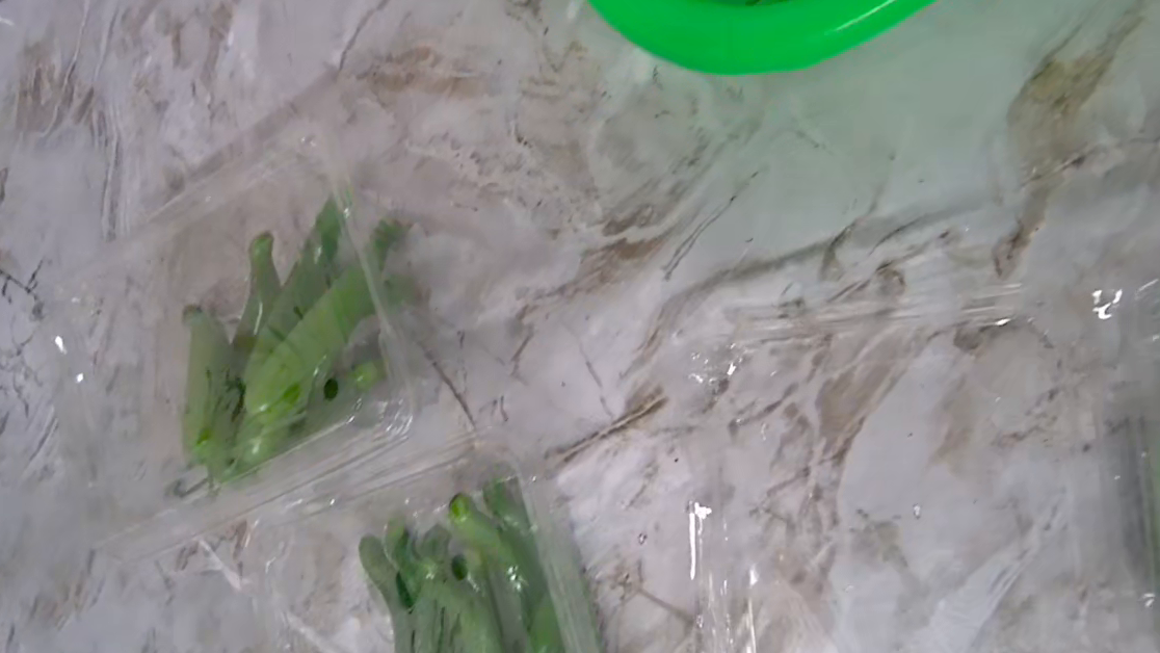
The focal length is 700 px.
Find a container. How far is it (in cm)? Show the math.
Location: (112, 316)
Endpoints: (172, 202), (287, 501)
Span in the image = sqrt((287 - 172)^2 + (501 - 202)^2) = 320 px
True span ≈ 17.0 cm
Distance = focal length * true span / span in the image = 700 * 17.0 / 320 = 37.2 cm
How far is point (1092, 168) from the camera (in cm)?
24.2
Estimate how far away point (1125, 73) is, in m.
0.241
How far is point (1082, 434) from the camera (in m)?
0.237
